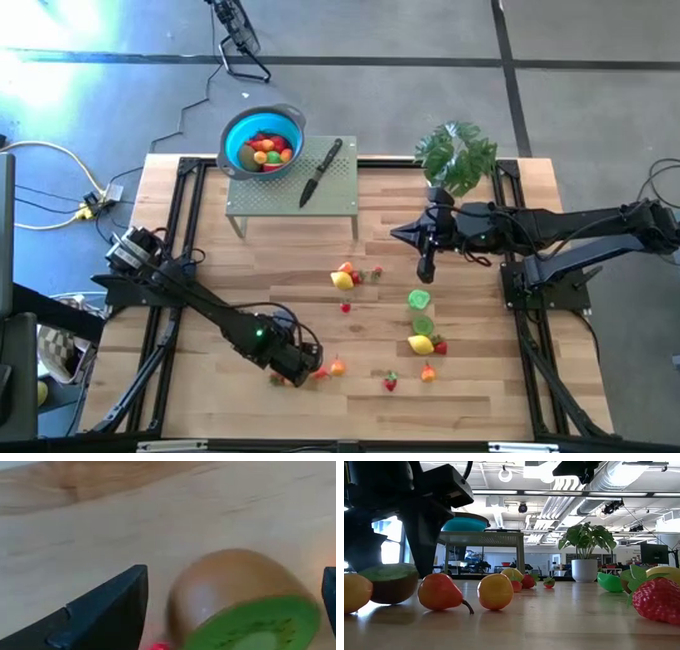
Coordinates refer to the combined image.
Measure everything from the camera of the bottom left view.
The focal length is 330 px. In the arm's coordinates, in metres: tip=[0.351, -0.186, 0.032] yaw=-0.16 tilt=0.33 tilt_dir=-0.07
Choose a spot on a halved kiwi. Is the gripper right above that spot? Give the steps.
Halved kiwi: pixel (243, 624)
Where the gripper would land: (234, 581)
Error right in the picture ≈ -0.007 m, ignoring height (the point only appears right of the landing spot because of the viewpoint)
Error up in the picture ≈ 0.001 m
Picture right, in the arm's axes = (cos(yaw), sin(yaw)) = (cos(-0.16), sin(-0.16)) = (0.987, -0.159)
Picture up, in the arm's axes = (-sin(yaw), cos(yaw)) = (0.159, 0.987)
Move = error right × picture right + error up × picture up = -0.007 × (0.987, -0.159) + 0.001 × (0.159, 0.987) = (-0.007, 0.002) m
New position = tip + move = (0.351, -0.186) + (-0.007, 0.002) = (0.344, -0.184) m
Distance to move = √((-0.007)² + 0.002²) = 0.007 m
Lined up (within 0.02 m)? 0.007 < 0.02, so yes
